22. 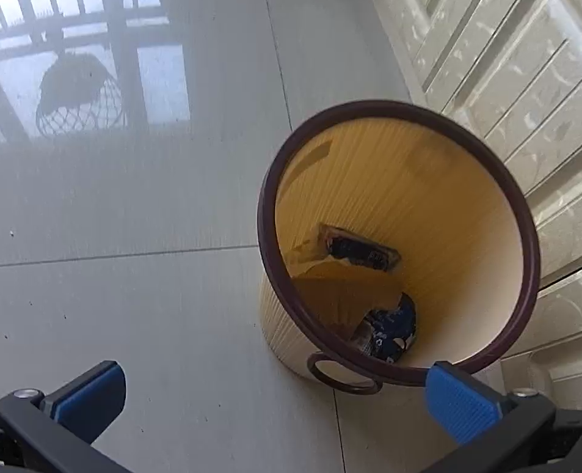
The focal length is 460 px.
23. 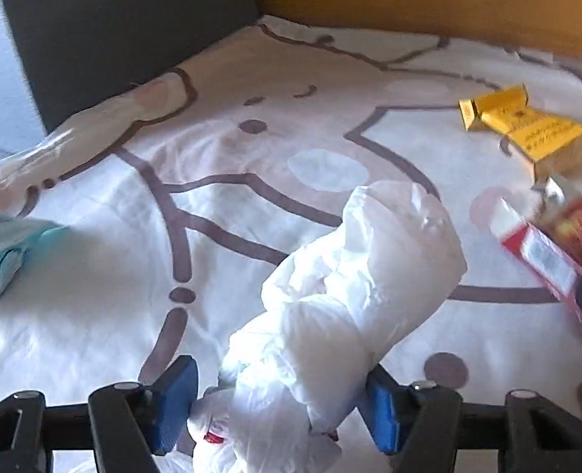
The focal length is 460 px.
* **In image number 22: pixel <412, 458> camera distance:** 50.9cm
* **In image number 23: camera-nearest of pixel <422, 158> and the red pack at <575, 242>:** the red pack at <575, 242>
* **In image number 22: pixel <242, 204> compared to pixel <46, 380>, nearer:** pixel <46, 380>
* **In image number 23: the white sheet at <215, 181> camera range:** 32.1cm
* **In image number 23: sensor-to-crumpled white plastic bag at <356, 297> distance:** 12.9cm
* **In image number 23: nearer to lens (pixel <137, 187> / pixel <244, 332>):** pixel <244, 332>
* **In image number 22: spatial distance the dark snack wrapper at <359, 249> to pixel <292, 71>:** 34.7cm
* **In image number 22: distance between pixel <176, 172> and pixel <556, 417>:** 59.7cm
